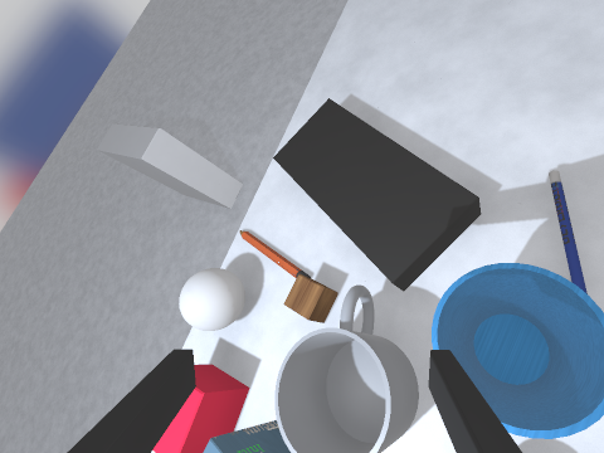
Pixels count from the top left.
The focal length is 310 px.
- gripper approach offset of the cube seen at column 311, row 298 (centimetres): 16.6
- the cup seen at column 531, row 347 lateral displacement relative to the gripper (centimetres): 14.9 to the right
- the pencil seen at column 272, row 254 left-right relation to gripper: left
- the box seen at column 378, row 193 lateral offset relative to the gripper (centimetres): 4.6 to the right
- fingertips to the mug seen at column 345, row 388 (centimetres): 18.1
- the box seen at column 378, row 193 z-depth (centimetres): 28.7
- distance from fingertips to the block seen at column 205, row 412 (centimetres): 22.0
